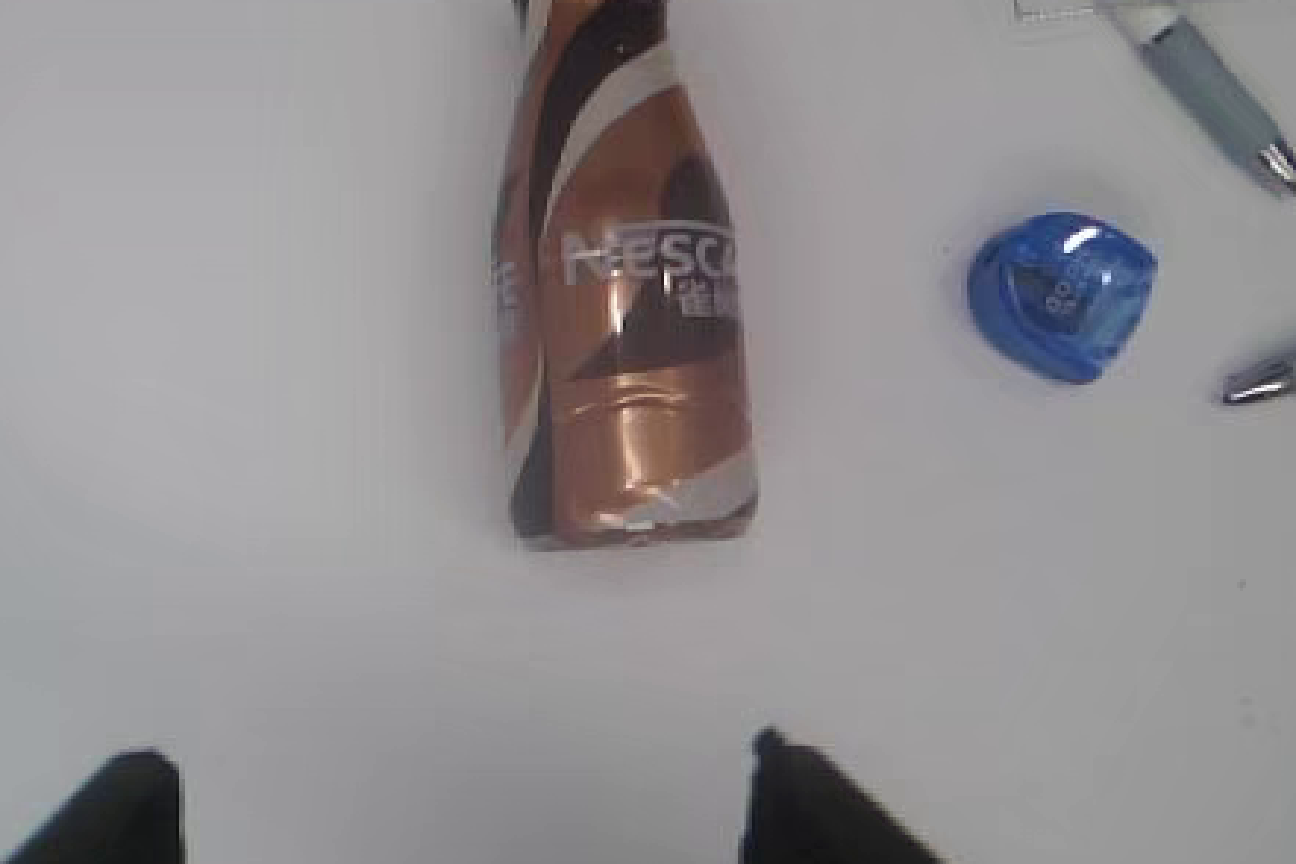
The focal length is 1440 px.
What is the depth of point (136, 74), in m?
0.370
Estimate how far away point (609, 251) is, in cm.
31.5
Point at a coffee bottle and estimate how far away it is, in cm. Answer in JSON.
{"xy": [615, 242], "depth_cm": 31.5}
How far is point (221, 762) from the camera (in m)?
0.362
